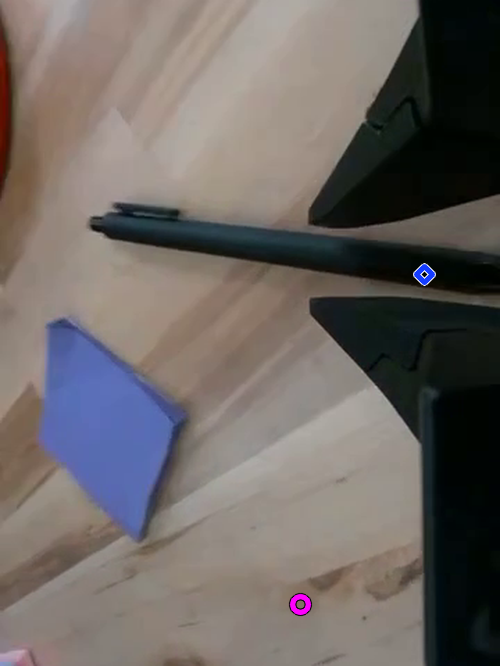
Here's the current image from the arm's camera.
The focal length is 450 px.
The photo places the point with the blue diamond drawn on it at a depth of 4 in.
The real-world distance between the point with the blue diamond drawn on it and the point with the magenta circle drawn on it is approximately 5 in.
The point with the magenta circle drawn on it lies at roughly 7 in from the camera.
